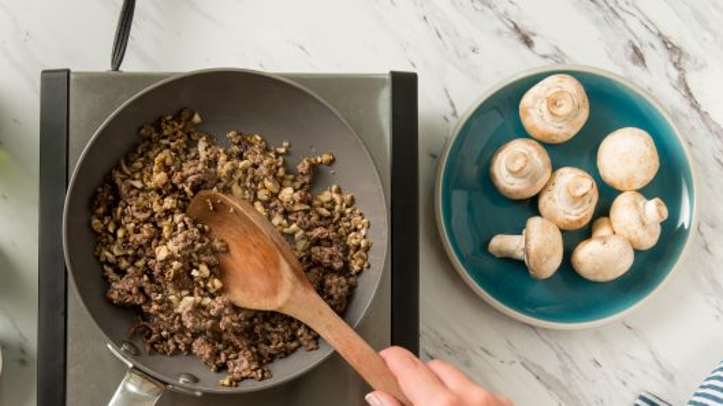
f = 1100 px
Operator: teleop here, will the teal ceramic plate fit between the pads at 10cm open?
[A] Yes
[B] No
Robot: B
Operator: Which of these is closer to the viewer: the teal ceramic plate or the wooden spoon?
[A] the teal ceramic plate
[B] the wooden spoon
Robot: B
